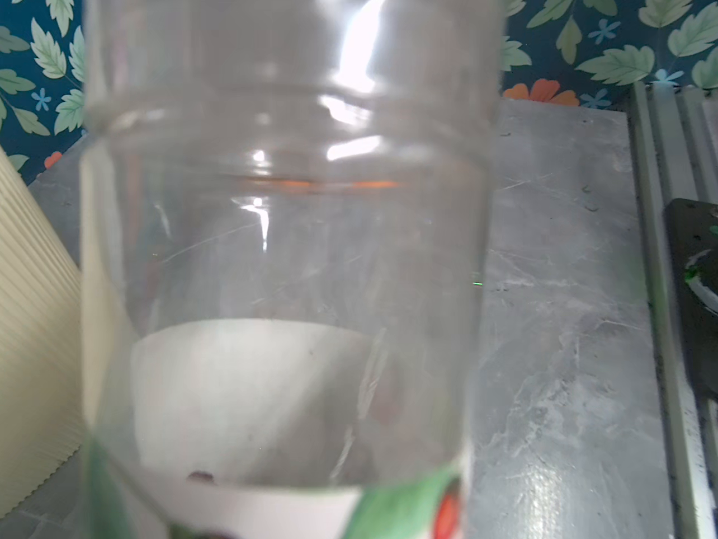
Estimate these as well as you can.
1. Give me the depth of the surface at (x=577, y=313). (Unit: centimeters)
Approx. 39.3 centimeters
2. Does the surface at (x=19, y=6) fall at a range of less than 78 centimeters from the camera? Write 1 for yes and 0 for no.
1
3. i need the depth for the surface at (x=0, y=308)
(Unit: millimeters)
Approx. 158 millimeters
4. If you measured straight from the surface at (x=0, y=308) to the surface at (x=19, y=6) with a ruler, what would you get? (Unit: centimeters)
Approx. 47.7 centimeters
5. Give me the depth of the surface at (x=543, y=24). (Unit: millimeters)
Approx. 559 millimeters
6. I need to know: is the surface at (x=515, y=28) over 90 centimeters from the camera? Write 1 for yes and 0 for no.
0
